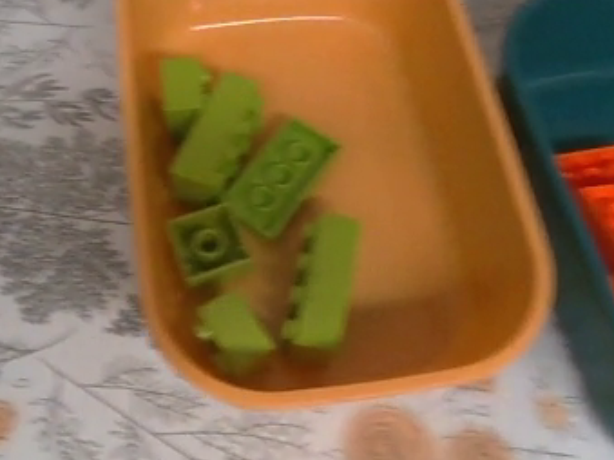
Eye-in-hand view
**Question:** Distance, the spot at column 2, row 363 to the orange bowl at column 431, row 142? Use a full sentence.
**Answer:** The direct distance between the spot at column 2, row 363 and the orange bowl at column 431, row 142 works out to 23.9 centimetres.

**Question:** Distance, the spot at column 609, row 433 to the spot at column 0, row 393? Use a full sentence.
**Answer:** The direct distance between the spot at column 609, row 433 and the spot at column 0, row 393 works out to 27.7 centimetres.

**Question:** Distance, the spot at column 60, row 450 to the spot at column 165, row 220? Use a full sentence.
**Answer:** The direct distance between the spot at column 60, row 450 and the spot at column 165, row 220 works out to 11.2 centimetres.

